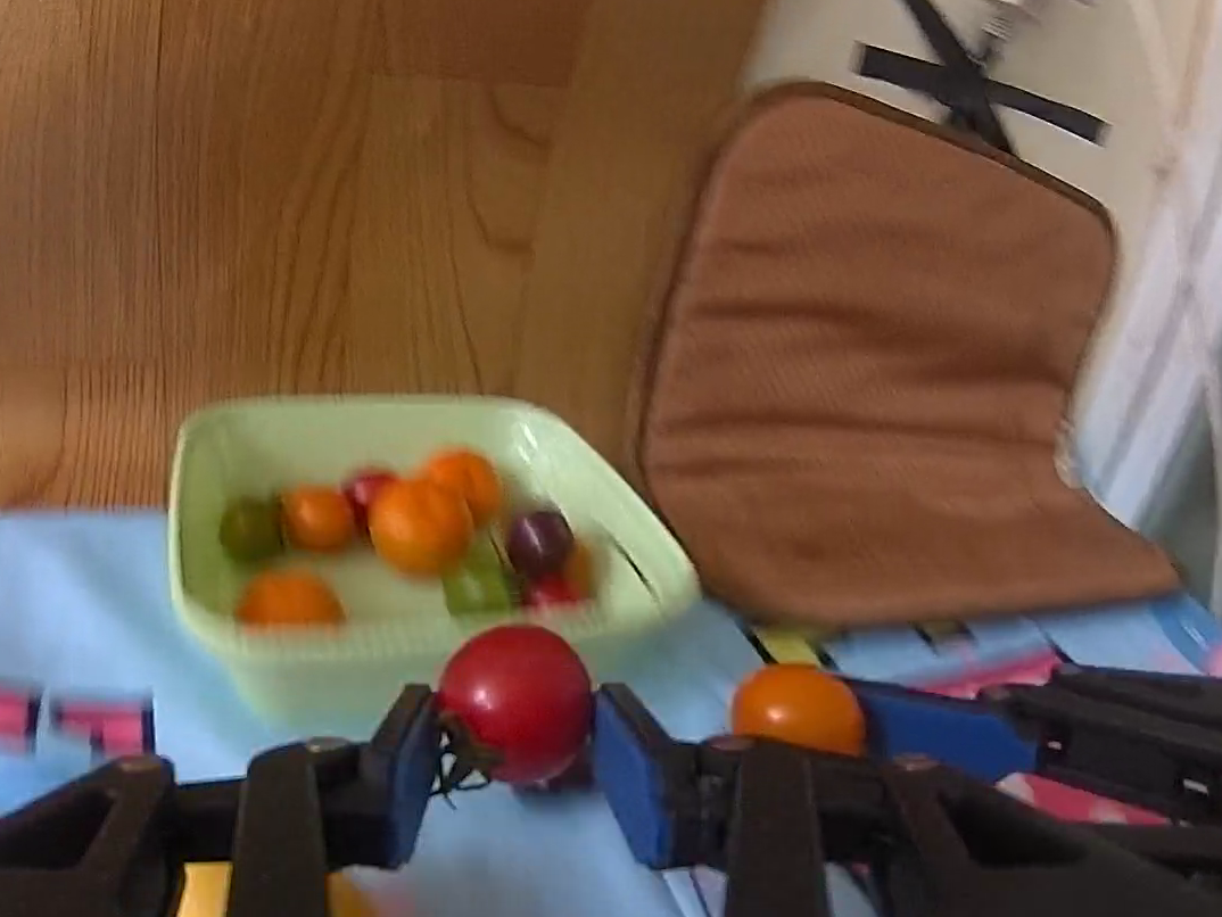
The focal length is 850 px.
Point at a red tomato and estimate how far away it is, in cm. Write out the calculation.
Pixel: (517, 715)
Edges: (473, 638), (575, 768)
Span in the image = √((575 − 473)² + (768 − 638)²) = 165 px
True span ≈ 2.9 cm
Depth = focal length × true span ÷ span in the image = 850 × 2.9 ÷ 165 = 14.9 cm
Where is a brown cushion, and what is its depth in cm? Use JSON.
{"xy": [870, 363], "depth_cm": 46.6}
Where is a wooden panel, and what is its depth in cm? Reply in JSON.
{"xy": [165, 67], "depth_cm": 29.0}
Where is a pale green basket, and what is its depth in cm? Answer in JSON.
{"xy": [324, 682], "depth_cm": 23.8}
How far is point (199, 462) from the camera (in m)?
0.32
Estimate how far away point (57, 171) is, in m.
0.30
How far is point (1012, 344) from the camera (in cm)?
49.1
